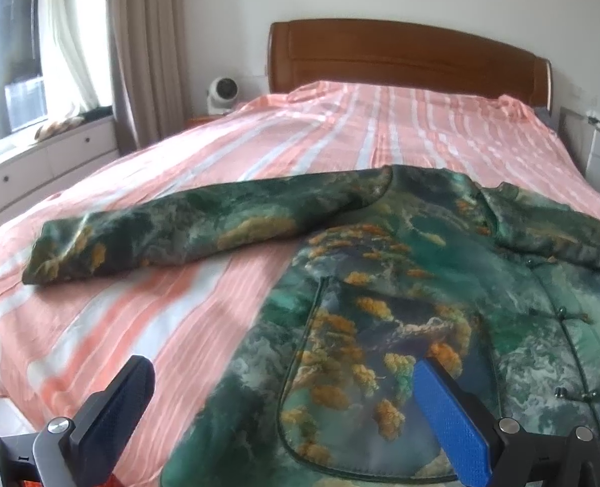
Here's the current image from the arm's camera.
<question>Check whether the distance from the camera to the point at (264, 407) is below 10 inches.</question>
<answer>Yes.</answer>
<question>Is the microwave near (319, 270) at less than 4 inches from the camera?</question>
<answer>Can't see any microwave.</answer>
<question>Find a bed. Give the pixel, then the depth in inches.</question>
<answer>(176, 306), 9.9 inches</answer>
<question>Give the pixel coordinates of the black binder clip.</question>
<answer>No black binder clip in this image.</answer>
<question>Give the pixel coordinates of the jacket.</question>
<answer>(386, 300)</answer>
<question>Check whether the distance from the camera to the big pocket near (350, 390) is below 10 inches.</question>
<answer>Yes.</answer>
